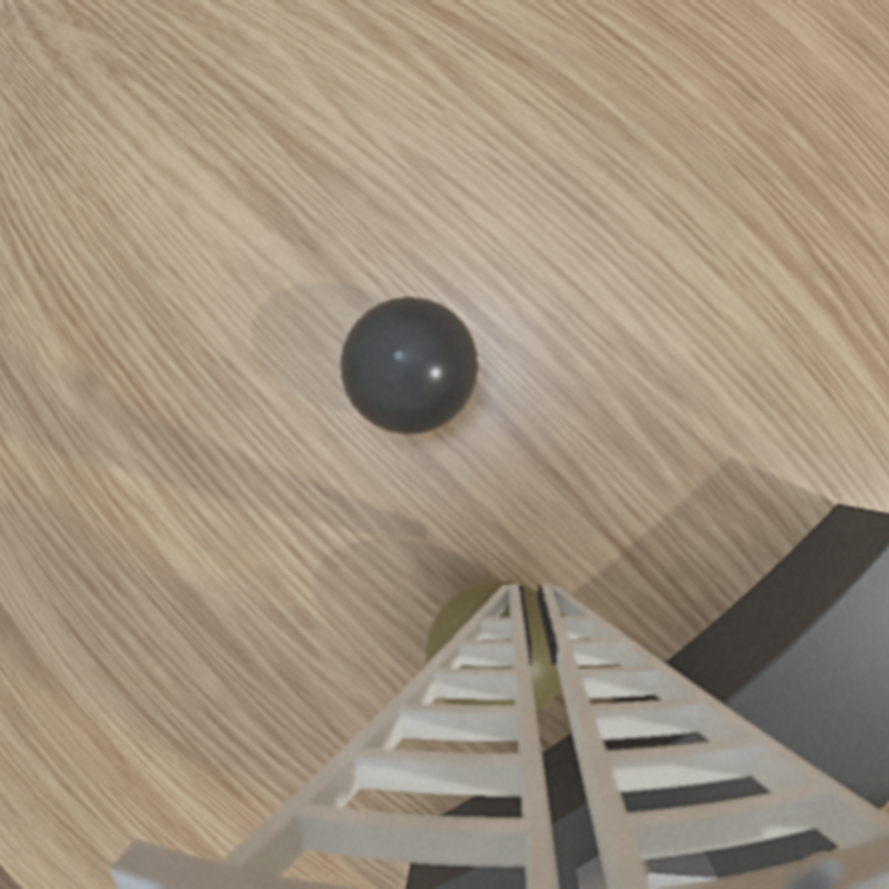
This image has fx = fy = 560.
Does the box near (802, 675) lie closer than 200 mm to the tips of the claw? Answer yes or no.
Yes
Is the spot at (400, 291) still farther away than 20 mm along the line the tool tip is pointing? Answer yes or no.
Yes
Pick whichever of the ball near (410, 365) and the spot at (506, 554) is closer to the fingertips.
The spot at (506, 554)
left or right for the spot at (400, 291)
Left
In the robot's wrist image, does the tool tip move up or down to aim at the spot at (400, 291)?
Up
